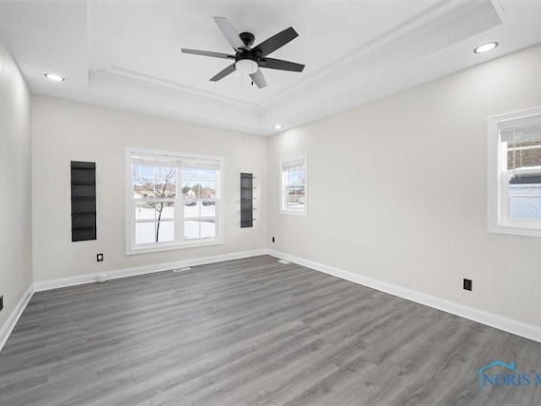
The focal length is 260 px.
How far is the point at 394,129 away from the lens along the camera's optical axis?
340 cm

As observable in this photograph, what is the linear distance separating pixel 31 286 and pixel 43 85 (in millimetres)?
2579

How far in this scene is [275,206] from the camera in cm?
560

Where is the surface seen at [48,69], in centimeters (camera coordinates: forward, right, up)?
(290, -244, 147)

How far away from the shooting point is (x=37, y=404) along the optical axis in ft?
5.29

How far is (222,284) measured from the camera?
376 cm

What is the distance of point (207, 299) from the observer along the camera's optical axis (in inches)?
128

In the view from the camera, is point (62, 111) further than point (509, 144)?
Yes

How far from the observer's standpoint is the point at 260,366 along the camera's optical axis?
6.45 ft

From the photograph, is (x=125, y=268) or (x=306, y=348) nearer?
(x=306, y=348)

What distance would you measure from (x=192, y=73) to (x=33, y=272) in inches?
134

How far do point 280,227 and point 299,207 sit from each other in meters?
0.67

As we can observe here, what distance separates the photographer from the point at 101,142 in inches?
156

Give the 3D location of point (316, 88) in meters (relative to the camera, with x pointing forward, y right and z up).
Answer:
(3.78, 0.68, 1.68)

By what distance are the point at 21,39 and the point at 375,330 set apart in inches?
166

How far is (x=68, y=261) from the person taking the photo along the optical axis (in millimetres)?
3749

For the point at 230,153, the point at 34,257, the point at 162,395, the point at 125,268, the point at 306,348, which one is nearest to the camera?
the point at 162,395

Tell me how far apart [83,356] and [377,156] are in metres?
3.85

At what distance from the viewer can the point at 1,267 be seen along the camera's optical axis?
7.58 feet

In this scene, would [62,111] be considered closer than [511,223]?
No

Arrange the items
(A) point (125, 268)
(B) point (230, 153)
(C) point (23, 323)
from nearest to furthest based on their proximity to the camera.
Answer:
1. (C) point (23, 323)
2. (A) point (125, 268)
3. (B) point (230, 153)

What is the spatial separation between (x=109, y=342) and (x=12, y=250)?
144 cm

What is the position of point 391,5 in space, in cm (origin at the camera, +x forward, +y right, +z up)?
(223, 105, 172)
